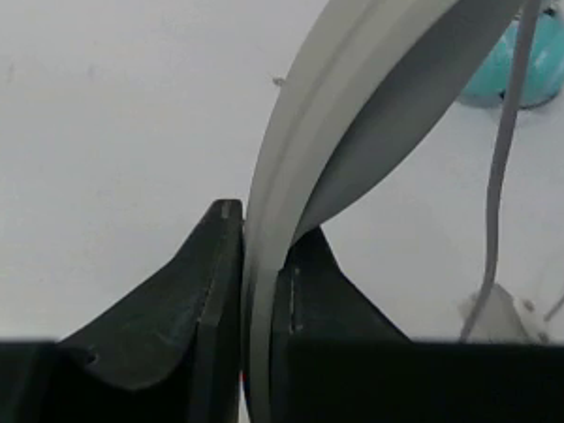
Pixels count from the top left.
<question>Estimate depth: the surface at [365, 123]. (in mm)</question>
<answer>about 113 millimeters</answer>
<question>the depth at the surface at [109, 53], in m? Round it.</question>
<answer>about 0.63 meters</answer>
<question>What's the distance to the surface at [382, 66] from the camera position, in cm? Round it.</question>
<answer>about 10 centimeters</answer>
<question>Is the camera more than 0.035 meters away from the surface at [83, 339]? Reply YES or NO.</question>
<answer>YES</answer>
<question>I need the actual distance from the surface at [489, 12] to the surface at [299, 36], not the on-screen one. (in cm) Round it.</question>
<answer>about 60 centimeters</answer>
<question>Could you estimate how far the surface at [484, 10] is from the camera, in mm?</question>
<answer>about 108 millimeters</answer>
